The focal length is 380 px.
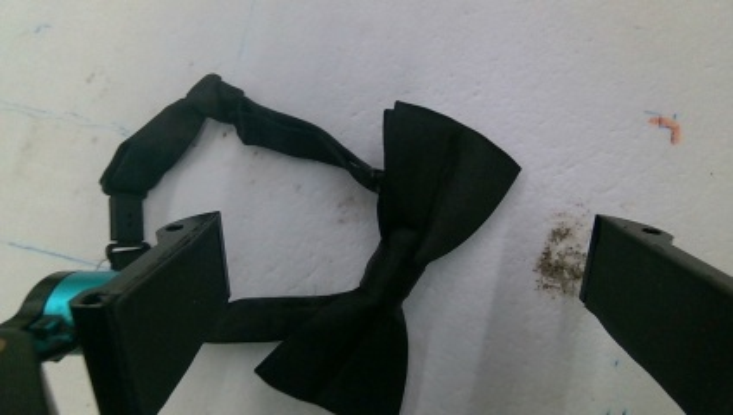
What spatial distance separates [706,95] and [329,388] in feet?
0.502

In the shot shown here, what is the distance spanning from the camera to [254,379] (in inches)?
5.19

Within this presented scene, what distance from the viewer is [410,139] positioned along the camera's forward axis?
109 millimetres

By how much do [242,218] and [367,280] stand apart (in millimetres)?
55

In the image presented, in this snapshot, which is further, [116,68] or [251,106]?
[116,68]

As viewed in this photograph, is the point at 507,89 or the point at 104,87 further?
the point at 104,87

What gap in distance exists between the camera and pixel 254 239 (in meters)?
0.137

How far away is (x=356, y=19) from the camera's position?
0.140 m

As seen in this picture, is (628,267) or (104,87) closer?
(628,267)

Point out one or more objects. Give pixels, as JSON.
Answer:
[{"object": "black bow tie", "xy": [433, 199]}]

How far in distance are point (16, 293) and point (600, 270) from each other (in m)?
0.205

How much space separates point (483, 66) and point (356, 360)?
10.8 centimetres

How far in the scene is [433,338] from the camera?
0.410 feet

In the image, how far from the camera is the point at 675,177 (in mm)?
120

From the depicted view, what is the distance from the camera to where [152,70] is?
15.0 centimetres

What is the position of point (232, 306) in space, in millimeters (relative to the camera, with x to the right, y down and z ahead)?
(-46, 34, 129)

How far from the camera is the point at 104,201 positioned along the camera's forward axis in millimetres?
147

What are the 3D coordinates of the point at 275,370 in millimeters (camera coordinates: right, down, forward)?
(-28, 49, 113)
